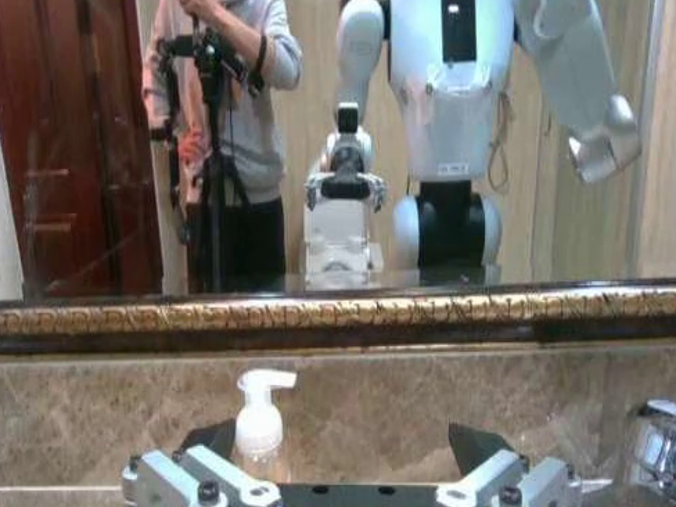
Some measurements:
larger camera distance point [273, 244] or point [3, 35] - Point [273, 244].
farther from lens, point [112, 57] or point [412, 459] - Point [112, 57].
depth to point [629, 298] - 391 mm.
depth of point [636, 301] - 391 mm.
point [111, 470] z-depth - 424 mm.
